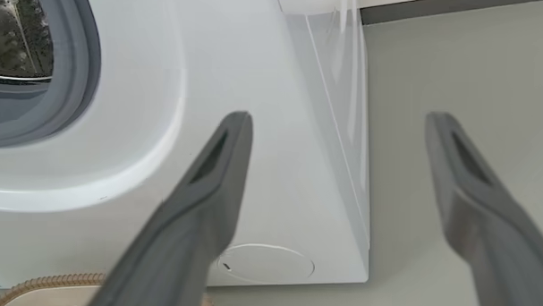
viewer distance to pixel (x=251, y=302): 24.4 inches.
pixel (x=11, y=202) depth from viewpoint: 20.2 inches.
measured distance pixel (x=201, y=33) to pixel (x=11, y=202): 13.7 inches.
pixel (x=490, y=72) distance to camera: 29.6 inches.
distance from camera to pixel (x=527, y=56): 29.3 inches.
pixel (x=519, y=57) depth estimate: 29.4 inches.
dist pixel (x=527, y=56) to pixel (x=491, y=200): 31.8 inches.
